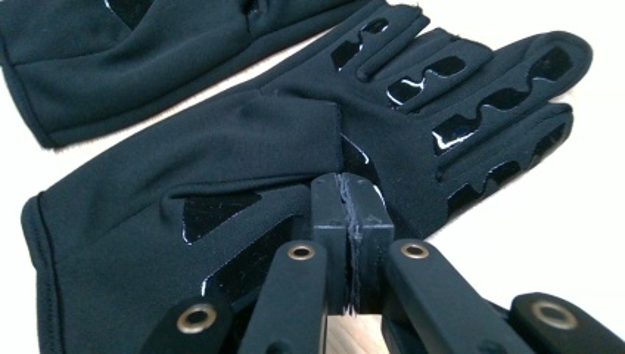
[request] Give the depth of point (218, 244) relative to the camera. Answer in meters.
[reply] 0.099
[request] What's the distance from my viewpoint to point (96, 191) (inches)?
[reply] 4.7
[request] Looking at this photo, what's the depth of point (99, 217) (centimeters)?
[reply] 11.4
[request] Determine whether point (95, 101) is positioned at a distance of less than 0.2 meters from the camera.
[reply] yes
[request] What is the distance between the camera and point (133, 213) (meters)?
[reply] 0.113
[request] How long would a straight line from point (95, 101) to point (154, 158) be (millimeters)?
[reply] 55
